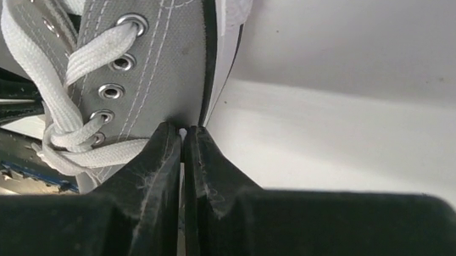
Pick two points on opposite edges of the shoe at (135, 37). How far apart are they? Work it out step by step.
Physical size: about 7.8 cm
Opposite edges: (3, 37), (238, 37)
Apparent size = 238 - 3 = 235 px
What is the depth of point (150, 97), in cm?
13.5
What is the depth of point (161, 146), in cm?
11.4
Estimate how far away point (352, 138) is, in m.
0.161
